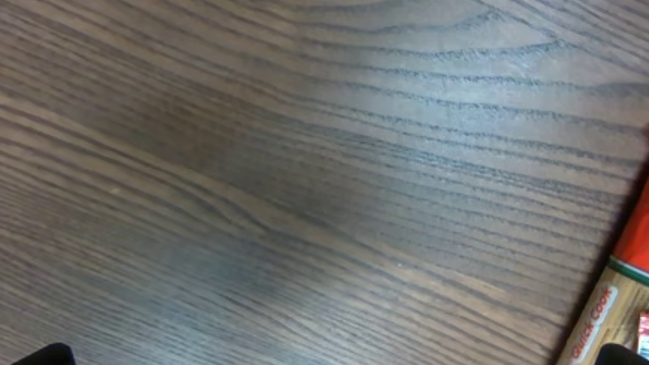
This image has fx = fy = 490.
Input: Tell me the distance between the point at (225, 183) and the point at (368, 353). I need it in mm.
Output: 116
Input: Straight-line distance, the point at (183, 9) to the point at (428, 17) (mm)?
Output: 111
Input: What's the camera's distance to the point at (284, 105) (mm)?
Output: 230
